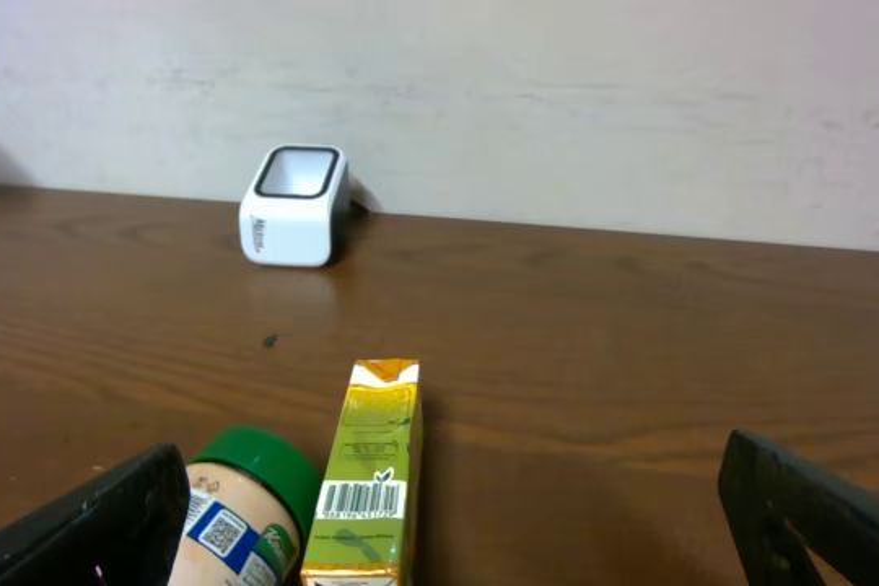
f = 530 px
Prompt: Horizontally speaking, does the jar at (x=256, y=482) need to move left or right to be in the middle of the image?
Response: Right.

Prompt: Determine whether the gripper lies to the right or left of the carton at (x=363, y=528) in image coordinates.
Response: Right.

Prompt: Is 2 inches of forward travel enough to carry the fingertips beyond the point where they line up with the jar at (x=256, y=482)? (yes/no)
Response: No.

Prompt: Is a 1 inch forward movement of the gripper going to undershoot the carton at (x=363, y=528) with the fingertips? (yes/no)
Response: Yes.

